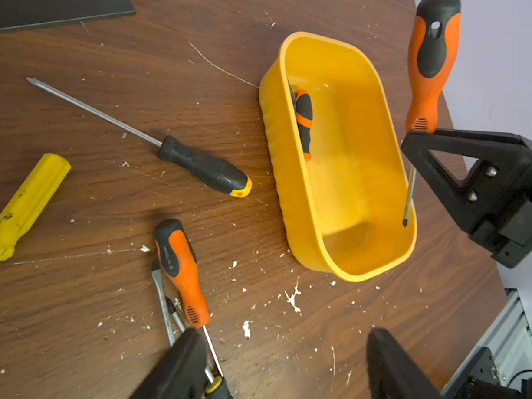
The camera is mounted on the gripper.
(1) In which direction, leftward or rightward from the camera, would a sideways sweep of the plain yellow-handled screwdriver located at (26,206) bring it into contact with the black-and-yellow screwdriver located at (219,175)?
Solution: Rightward
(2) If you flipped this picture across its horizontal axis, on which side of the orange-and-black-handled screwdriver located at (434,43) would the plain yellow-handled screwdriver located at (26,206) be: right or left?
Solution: Left
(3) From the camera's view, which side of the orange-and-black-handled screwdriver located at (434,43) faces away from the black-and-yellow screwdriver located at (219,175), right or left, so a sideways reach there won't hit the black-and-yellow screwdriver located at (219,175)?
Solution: Right
